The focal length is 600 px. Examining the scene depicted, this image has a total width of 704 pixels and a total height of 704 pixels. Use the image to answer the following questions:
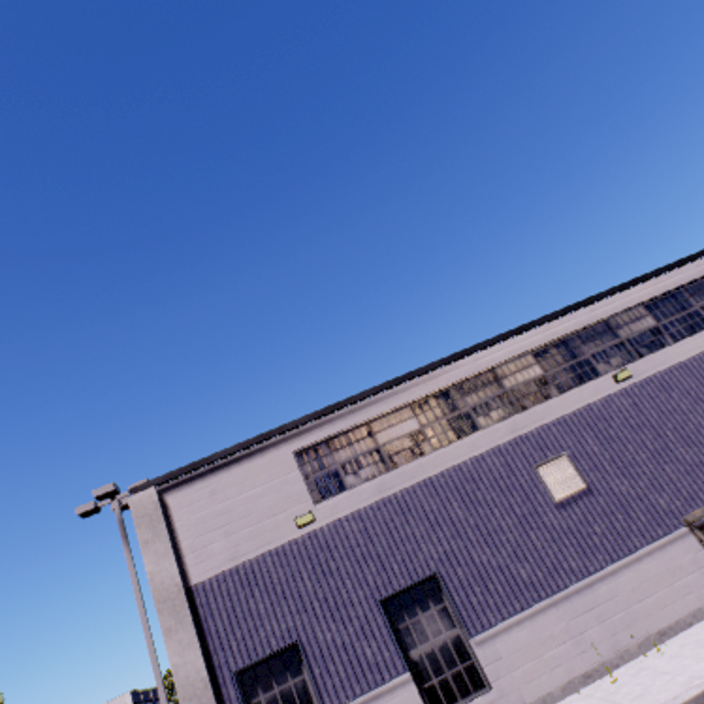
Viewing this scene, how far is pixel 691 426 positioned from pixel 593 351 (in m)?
3.01

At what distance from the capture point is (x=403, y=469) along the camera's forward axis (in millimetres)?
15809

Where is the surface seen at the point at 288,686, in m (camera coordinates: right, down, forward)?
(-1.44, 7.18, 13.79)

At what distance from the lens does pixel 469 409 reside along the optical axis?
16.7 metres

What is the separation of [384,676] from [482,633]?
236cm

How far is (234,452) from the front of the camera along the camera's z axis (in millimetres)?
15750

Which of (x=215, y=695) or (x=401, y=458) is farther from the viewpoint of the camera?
(x=401, y=458)

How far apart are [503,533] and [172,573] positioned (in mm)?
7895

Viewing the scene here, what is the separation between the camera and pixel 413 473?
15.8m

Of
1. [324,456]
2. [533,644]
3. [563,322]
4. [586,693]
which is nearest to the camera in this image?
[586,693]

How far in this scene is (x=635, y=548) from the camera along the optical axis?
598 inches

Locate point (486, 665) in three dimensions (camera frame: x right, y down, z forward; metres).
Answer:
(2.85, 6.73, 14.00)

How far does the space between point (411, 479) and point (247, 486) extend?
4.14 meters

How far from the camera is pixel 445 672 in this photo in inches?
552

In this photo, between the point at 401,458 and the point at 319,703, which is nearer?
the point at 319,703

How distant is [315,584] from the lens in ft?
47.7

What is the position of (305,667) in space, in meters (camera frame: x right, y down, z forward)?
(-1.08, 6.82, 13.87)

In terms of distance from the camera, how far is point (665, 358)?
17.5 m

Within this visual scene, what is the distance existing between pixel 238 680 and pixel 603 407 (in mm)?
11202

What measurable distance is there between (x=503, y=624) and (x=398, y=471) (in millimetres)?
4014

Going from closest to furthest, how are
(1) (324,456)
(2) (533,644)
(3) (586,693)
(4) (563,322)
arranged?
(3) (586,693)
(2) (533,644)
(1) (324,456)
(4) (563,322)

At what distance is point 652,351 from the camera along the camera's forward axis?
17727 millimetres

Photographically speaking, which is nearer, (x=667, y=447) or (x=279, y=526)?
(x=279, y=526)
